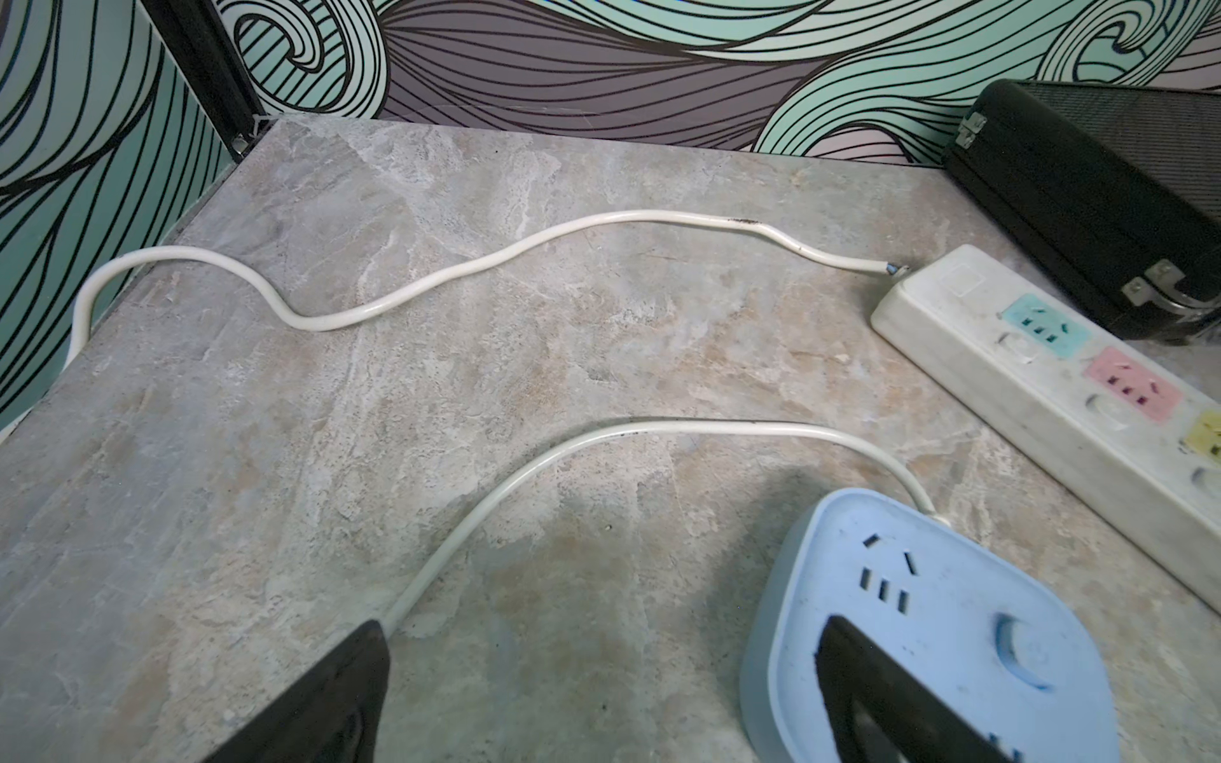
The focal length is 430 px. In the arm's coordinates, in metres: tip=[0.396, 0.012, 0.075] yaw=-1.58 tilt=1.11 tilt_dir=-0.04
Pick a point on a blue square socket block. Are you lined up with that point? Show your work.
Blue square socket block: at (1045, 324)
Going straight down, the gripper lands at: (592, 668)
Offset right in the image ≈ 0.238 m
Offset up in the image ≈ 0.144 m
Image right, in the arm's axes = (cos(yaw), sin(yaw)) = (cos(-1.58), sin(-1.58)) = (-0.009, -1.000)
Image up, in the arm's axes = (-sin(yaw), cos(yaw)) = (1.000, -0.009)
Move = offset right × image right + offset up × image up = 0.238 × (-0.009, -1.000) + 0.144 × (1.000, -0.009) = (0.142, -0.239) m
Goal = tip + move = (0.396, 0.012) + (0.142, -0.239) = (0.538, -0.227) m
Distance to move = √(0.142² + (-0.239)²) = 0.278 m
Lined up (within 0.02 m)? 0.278 ≥ 0.02, so no
